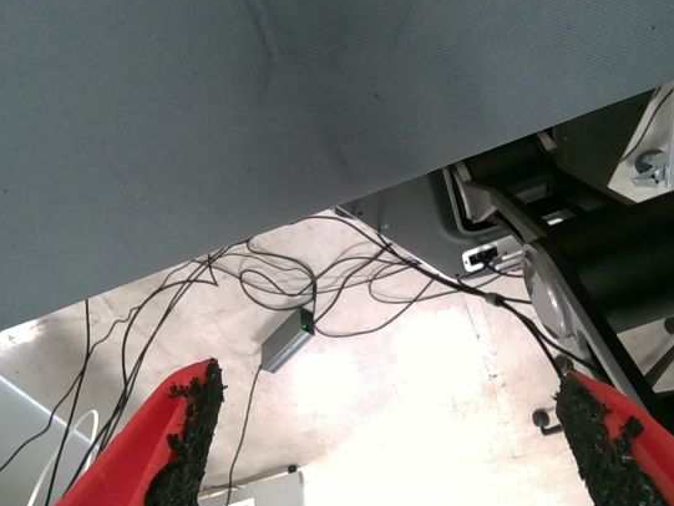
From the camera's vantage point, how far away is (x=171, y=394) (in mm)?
80

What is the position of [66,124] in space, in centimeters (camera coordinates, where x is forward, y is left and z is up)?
(18.8, 10.4, 5.0)

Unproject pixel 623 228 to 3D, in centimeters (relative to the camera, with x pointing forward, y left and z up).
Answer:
(48.3, -29.1, 2.5)

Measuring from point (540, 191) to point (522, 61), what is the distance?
637 millimetres

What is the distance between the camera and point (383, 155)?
0.695ft

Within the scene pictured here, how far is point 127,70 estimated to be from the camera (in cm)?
18.0

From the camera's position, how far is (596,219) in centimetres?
50.7

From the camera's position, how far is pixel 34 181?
0.657 ft

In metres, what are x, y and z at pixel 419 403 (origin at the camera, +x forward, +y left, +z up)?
(1.790, -0.308, -0.563)

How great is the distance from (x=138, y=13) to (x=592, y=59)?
17.5cm

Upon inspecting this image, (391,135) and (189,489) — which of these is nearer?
(189,489)

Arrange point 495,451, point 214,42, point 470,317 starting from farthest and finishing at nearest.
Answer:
1. point 495,451
2. point 470,317
3. point 214,42

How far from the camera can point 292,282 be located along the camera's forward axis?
1390 mm

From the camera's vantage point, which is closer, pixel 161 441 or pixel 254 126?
pixel 161 441

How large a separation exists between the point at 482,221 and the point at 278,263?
2.027ft

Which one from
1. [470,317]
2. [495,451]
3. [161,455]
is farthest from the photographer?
[495,451]

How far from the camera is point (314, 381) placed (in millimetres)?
1653

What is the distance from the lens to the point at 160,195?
21.0 centimetres

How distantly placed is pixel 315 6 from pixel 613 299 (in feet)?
1.40

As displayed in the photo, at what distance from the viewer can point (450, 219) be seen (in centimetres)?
93.2

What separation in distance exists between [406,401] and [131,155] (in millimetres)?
1721

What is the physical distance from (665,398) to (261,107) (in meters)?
0.37

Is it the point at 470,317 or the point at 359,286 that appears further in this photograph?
the point at 470,317
